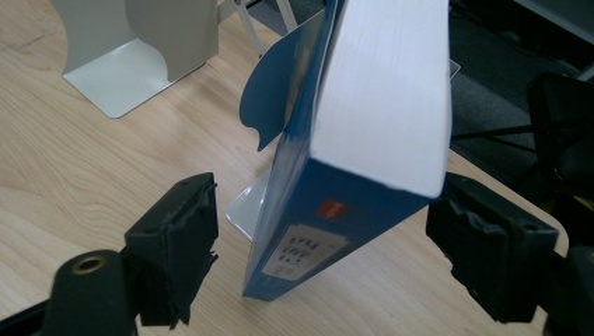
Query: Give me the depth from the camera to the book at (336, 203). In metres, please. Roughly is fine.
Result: 0.07m
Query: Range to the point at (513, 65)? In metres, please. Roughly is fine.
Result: 1.63m
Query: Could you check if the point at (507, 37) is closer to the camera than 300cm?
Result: yep
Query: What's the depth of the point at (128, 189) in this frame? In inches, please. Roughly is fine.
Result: 12in
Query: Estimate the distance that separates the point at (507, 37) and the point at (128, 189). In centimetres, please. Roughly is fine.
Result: 210cm
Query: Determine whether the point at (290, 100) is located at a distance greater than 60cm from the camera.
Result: nope
